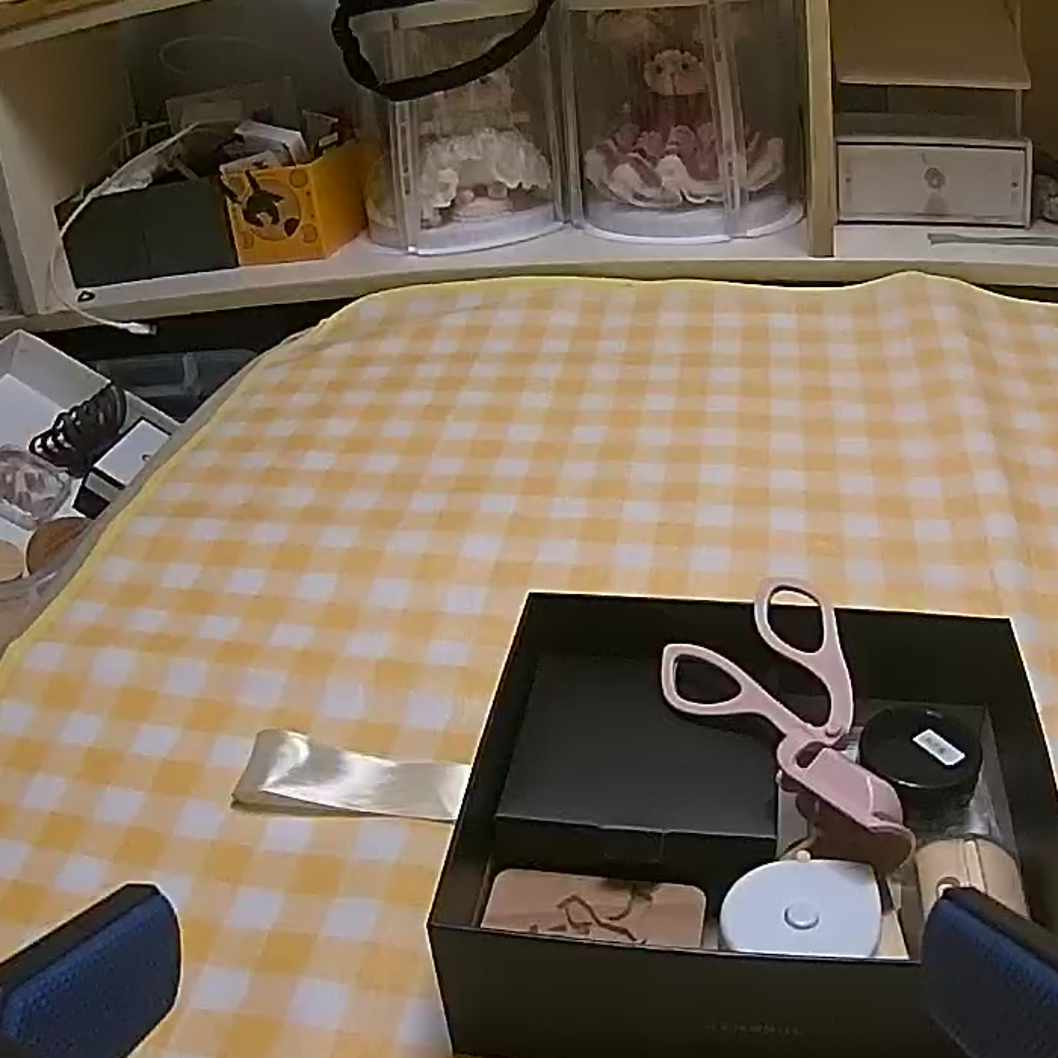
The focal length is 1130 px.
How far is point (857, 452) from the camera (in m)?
0.64
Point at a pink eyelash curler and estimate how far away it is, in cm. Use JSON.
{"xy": [789, 726], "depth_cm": 40.2}
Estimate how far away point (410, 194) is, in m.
0.89
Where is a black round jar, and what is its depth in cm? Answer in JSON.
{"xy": [925, 748], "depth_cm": 41.5}
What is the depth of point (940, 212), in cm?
85.0
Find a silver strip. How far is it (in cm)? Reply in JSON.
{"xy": [351, 779], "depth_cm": 46.2}
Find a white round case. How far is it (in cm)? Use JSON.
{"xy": [804, 915], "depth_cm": 34.6}
